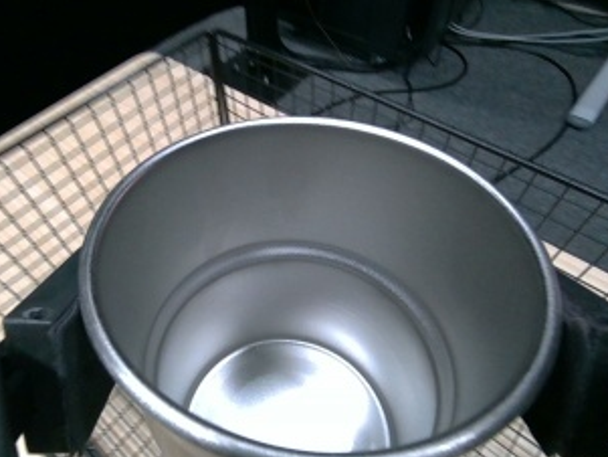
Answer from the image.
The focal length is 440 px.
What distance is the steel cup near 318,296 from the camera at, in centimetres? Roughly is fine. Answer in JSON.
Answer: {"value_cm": 11}
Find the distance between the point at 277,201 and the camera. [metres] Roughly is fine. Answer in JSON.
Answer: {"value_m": 0.10}
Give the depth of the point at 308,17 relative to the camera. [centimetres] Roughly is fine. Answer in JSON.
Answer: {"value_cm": 152}
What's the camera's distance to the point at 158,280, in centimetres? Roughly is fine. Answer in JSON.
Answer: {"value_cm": 9}
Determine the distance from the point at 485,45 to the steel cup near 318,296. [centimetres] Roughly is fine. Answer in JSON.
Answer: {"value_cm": 178}
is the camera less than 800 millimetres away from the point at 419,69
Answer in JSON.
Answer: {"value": false}
